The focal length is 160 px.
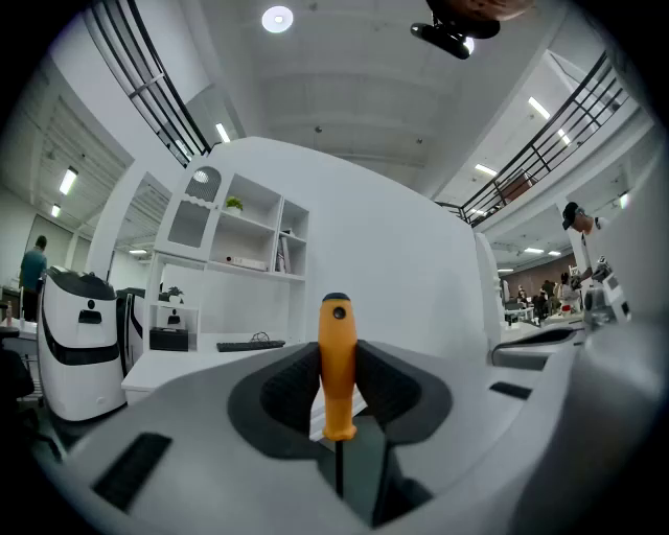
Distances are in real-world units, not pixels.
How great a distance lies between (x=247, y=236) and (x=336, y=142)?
428.5cm

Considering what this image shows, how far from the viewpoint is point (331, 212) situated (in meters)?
1.569

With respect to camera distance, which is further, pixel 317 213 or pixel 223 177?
pixel 317 213

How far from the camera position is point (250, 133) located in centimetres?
252.5

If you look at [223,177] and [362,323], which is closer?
[223,177]

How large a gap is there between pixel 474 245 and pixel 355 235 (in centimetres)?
157.7

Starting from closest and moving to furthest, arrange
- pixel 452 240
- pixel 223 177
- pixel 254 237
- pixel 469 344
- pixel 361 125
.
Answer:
pixel 223 177 → pixel 254 237 → pixel 469 344 → pixel 452 240 → pixel 361 125

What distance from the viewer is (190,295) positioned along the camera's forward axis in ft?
3.926

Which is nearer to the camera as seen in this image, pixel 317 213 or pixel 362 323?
pixel 362 323

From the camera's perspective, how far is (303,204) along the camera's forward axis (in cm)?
157.5

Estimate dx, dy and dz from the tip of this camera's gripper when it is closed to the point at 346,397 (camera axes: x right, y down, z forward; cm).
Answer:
(0.0, 3.2, -2.2)

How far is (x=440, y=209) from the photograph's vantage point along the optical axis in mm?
1702

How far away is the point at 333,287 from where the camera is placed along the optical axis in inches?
55.16

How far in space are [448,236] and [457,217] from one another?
0.387 meters

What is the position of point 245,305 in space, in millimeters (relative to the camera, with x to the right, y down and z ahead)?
(-785, 318, 1256)

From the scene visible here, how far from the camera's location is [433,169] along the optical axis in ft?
13.706

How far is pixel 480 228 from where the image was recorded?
12.682 feet

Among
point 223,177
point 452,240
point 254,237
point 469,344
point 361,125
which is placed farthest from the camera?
point 361,125

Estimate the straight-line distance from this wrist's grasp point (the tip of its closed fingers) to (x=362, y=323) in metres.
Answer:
1.305

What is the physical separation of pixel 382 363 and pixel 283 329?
1.316 metres

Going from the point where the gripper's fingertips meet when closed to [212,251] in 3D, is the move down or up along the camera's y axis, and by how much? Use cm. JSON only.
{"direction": "up", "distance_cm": 15.6}

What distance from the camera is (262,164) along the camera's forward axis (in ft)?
5.533

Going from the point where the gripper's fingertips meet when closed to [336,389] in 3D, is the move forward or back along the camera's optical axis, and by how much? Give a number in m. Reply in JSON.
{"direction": "back", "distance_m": 0.021}

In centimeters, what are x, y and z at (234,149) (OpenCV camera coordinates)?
(-145.9, -174.6, 174.1)

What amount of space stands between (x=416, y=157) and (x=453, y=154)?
1125 mm

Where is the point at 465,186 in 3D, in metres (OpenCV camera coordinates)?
(4.650, -2.959, 4.274)

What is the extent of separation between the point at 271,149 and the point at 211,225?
5.792 ft
